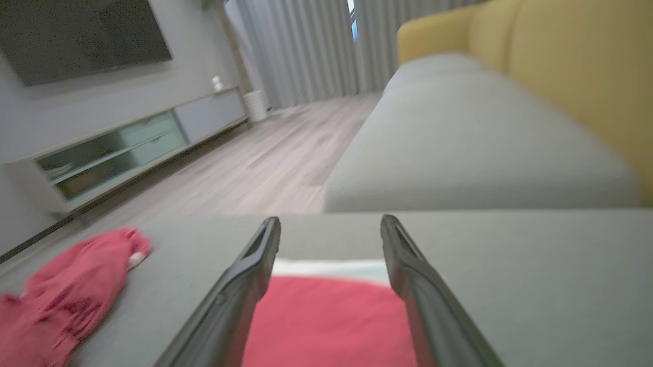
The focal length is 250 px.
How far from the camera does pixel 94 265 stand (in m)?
0.30

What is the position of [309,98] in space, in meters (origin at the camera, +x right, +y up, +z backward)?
(-0.246, 1.528, -3.635)

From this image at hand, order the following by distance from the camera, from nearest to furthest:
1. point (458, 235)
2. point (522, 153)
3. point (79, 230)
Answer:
point (458, 235) → point (522, 153) → point (79, 230)

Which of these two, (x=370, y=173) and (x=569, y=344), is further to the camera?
(x=370, y=173)

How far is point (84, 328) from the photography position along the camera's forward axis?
10.28 inches

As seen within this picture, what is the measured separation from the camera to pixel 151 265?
1.200 ft

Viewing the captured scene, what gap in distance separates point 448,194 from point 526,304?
285mm

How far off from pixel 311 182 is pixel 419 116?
29.60 inches

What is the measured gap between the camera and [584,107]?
56.0cm

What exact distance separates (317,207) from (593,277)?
97.8cm

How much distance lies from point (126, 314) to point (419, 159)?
1.726ft

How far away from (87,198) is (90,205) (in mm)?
408

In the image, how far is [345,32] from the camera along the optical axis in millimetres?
3078

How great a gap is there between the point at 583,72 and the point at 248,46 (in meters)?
3.81

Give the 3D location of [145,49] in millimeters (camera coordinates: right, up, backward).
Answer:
(-1562, 1334, -2103)

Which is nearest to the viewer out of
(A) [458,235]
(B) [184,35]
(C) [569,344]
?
(C) [569,344]

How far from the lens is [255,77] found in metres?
3.52

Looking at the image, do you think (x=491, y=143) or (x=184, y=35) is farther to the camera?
(x=184, y=35)

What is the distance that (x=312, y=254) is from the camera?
306 mm

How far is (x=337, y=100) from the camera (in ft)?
10.74

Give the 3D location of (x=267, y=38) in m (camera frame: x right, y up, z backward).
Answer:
(-0.811, 2.242, -3.372)

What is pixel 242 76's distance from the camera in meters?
3.03

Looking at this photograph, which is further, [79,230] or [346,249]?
[79,230]
